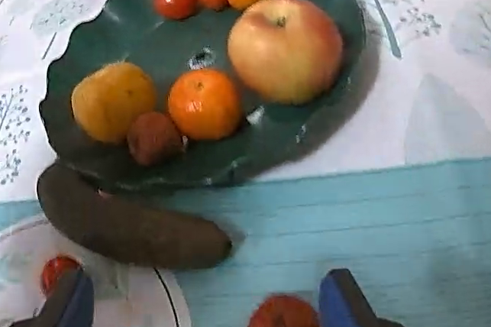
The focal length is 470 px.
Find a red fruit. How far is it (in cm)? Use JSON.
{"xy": [176, 0], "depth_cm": 37.3}
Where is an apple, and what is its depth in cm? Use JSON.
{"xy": [286, 48], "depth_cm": 24.8}
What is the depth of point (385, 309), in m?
0.203
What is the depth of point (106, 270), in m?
0.265
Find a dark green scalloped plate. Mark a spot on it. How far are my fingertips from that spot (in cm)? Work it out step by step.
Where the fingertips would meet: pixel (209, 283), depth ≈ 12.9 cm
Dark green scalloped plate: pixel (129, 30), depth ≈ 39.3 cm
Forward = object depth − fingertip depth = 39.3 − 12.9 = 26.4 cm
Right of the fingertips ≈ -6.7 cm
Down from the fingertips ≈ -14.4 cm
Total distance = √(forward² + right² + down²) = √(26.4² + (-6.7)² + (-14.4)²) = 30.8 cm
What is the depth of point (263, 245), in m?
0.245
